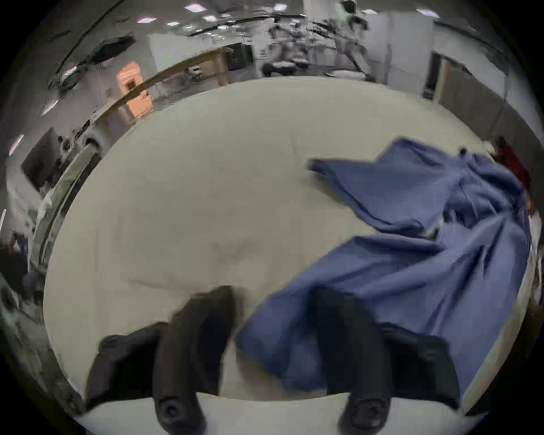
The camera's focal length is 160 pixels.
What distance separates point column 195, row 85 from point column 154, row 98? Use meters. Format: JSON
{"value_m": 2.2}
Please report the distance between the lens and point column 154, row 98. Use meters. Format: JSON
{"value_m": 3.9}
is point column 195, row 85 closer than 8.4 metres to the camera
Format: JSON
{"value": true}
